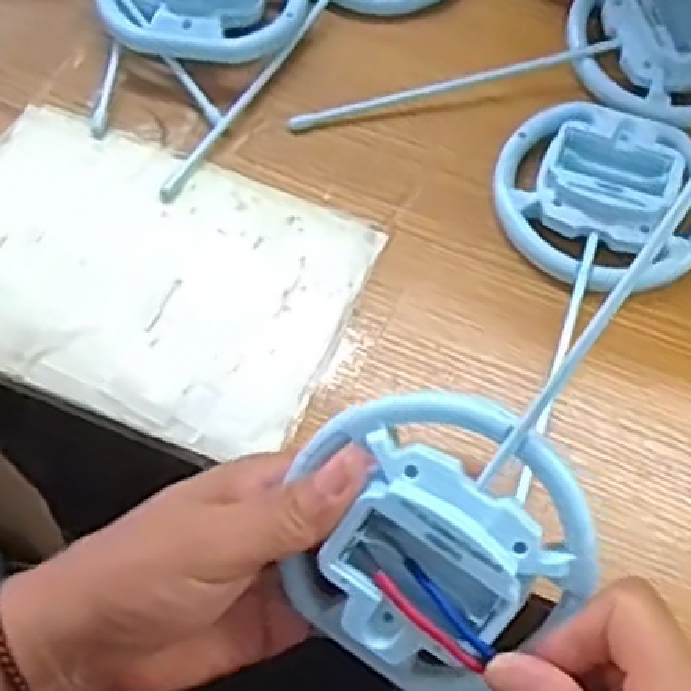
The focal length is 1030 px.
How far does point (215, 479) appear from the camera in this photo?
350 mm

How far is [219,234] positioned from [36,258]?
0.083 metres

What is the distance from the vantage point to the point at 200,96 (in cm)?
52.4

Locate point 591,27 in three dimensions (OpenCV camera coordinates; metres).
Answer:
(0.130, -0.168, 0.533)

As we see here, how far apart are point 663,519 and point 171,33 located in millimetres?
330

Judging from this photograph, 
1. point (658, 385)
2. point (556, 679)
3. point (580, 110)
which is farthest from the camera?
point (580, 110)

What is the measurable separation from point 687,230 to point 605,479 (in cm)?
13.0

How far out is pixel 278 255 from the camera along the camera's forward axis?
476mm

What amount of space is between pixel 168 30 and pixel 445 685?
34.4cm

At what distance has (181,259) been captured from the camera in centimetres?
47.5

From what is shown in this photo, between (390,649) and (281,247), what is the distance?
212mm

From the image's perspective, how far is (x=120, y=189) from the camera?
49.5 cm

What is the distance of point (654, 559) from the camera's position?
0.404 metres

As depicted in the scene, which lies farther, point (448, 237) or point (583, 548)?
point (448, 237)

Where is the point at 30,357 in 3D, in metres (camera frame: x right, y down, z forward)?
(-0.136, 0.005, 0.451)

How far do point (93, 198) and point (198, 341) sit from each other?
9.4 centimetres

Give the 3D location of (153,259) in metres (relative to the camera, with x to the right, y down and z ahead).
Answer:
(-0.088, -0.039, 0.474)

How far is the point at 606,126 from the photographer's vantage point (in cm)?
48.4

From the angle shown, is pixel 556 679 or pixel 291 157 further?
pixel 291 157

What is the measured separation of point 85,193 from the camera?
0.491 m

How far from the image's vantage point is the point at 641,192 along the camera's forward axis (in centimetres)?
46.4

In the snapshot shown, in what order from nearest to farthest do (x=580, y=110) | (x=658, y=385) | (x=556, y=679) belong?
(x=556, y=679), (x=658, y=385), (x=580, y=110)
